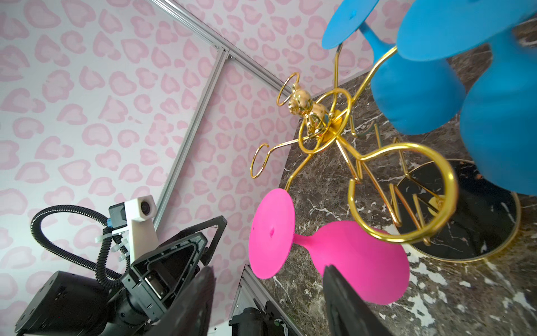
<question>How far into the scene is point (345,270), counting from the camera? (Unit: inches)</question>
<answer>7.4 in</answer>
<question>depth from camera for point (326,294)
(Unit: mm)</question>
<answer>78 mm</answer>
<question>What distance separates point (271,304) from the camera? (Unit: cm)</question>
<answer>57.3 cm</answer>
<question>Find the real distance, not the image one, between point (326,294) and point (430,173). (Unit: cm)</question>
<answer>36.8 cm</answer>
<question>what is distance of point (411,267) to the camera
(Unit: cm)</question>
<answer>32.3 cm</answer>
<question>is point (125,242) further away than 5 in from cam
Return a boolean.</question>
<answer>True</answer>
